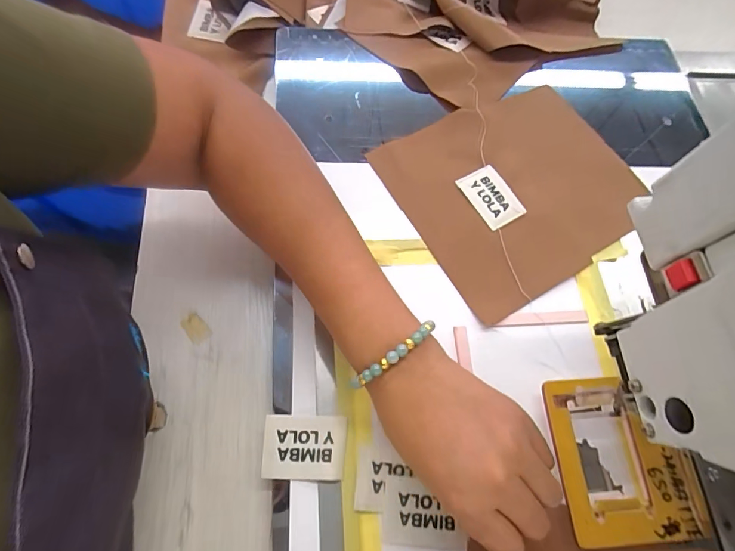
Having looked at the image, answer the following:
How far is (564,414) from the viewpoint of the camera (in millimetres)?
291

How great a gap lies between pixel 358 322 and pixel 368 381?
0.122 ft

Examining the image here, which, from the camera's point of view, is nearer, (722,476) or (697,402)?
(697,402)

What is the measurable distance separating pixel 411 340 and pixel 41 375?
183mm

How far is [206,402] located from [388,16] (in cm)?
43.7

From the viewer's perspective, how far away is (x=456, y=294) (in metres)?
0.337

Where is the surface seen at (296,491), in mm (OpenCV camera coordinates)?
(-48, 147, 278)

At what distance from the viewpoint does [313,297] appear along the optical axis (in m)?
0.260

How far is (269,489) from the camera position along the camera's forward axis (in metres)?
0.292

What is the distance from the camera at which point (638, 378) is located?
235 millimetres

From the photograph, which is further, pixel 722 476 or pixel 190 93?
pixel 722 476

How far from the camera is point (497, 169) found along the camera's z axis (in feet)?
1.252

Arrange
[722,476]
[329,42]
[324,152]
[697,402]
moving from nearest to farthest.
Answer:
[697,402] → [722,476] → [324,152] → [329,42]

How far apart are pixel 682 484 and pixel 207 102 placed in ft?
1.309

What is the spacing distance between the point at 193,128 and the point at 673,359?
0.303 m

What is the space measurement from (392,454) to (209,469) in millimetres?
132

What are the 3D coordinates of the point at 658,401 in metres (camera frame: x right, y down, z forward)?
(0.158, 0.069, 0.222)

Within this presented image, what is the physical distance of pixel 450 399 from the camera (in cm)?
24.0

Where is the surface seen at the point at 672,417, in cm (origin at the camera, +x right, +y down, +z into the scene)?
(15.9, 7.4, 21.3)

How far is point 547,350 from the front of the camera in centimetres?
32.8

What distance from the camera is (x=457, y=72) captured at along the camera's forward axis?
0.418 meters

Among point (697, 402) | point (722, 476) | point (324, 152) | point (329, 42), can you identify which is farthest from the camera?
point (329, 42)
